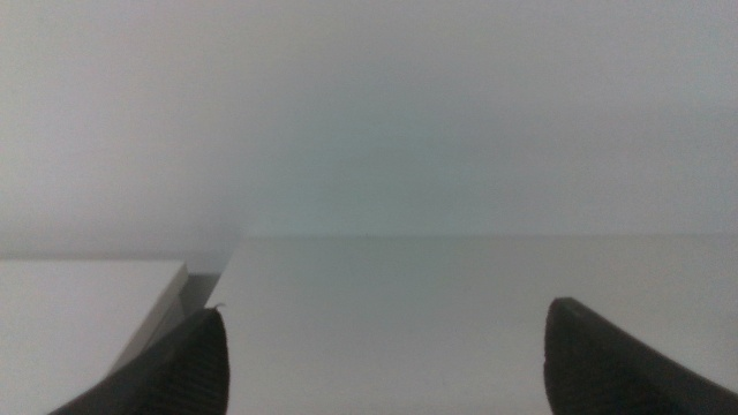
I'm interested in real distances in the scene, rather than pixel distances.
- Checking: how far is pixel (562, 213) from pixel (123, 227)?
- 59.7 centimetres.
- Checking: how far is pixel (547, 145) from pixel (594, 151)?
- 5.9 centimetres.
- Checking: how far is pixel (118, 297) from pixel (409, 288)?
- 33.4 centimetres.
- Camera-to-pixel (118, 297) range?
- 60.1 centimetres.
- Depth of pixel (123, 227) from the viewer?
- 73.0 centimetres.
